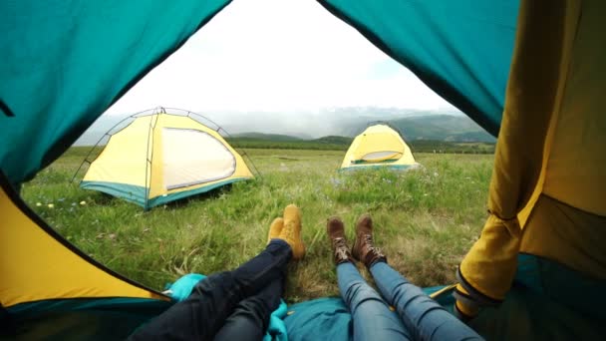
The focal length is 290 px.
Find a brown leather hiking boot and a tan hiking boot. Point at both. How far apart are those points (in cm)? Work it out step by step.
Brown leather hiking boot: pixel (366, 242), depth ≈ 134.0 cm
Tan hiking boot: pixel (293, 231), depth ≈ 143.5 cm
Difference in the image plane ≈ 33.7 cm
Depth difference = 143.5 − 134.0 = 9.5 cm
Total distance = √(difference in the image plane² + depth difference²) = √(33.7² + 9.5²) = 35.0 cm
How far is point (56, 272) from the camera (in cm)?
86.6
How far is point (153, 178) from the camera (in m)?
1.89
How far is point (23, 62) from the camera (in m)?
0.81
